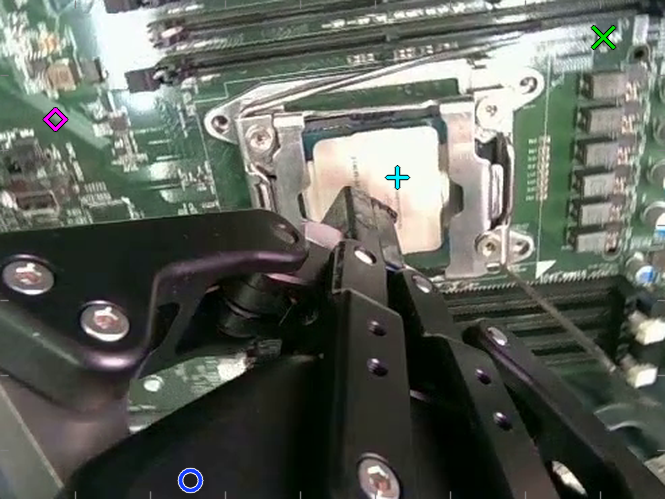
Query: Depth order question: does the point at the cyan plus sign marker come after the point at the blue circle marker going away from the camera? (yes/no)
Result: Yes.
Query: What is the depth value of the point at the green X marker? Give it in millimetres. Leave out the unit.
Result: 155
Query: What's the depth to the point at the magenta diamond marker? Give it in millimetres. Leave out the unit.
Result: 168
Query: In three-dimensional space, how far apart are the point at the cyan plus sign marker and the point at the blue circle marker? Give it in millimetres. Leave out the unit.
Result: 123
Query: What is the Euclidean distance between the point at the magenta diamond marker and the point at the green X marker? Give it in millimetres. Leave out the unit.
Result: 169
